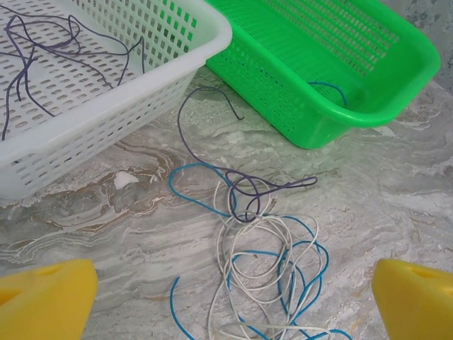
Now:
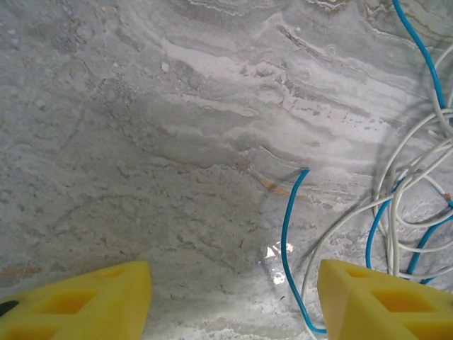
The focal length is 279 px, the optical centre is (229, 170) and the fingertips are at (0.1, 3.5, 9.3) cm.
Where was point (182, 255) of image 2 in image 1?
out of view
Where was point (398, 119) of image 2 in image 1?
[211, 232]
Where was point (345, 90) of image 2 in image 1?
[173, 237]
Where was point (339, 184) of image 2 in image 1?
[193, 279]
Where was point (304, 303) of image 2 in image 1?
out of view
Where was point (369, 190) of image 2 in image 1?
[213, 272]
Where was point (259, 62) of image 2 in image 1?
[127, 250]
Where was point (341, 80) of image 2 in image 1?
[169, 235]
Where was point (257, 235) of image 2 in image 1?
[159, 325]
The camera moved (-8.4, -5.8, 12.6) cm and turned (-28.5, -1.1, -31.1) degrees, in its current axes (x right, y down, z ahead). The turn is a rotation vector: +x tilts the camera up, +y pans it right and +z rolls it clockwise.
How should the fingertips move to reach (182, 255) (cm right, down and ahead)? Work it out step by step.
In image 1: out of view, so can't triangulate
Depth by eye: about 9.7 cm
Right of the camera = (x - centre x) * depth / focal length = (182 - 229) * 9.7 / 279 = -1.6 cm
Down from the camera = (y - centre y) * depth / focal length = (255 - 170) * 9.7 / 279 = 3.0 cm
Offset = (right, down, depth) - fingertips = (-1.6, 3.0, 9.7) - (0.1, 3.5, 9.3) = (-1.7, -0.5, 0.4) cm
Would closing now pinch that exact spot? maybe
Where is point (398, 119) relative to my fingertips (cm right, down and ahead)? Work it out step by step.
In image 1: (211, 232)
Lens distortion: small
Corrected for the turn = (211, 232) rotated by (28.5, 1.1, 31.1) degrees = (224, 80)
Disparity in x = 224 - 398 = -174 px
Pixels from centre = 224 - 229 = -5 px
Depth = (focal length * move right - pixels from centre * move ahead) / disparity = (279 * (-8.4) - (-5) * 12.6) / (-174) = (-2343.6 - (-63)) / (-174) = -2280.6 / (-174) = 13.1 cm
Right of the camera = (x - centre x) * depth / focal length = (398 - 229) * 13.1 / 279 = 7.9 cm
Down from the camera = (y - centre y) * depth / focal length = (119 - 170) * 13.1 / 279 = -2.4 cm
Offset = (right, down, depth) - fingertips = (7.9, -2.4, 13.1) - (0.1, 3.5, 9.3) = (7.8, -5.9, 3.8) cm
Would closing now pinch that exact spot? no
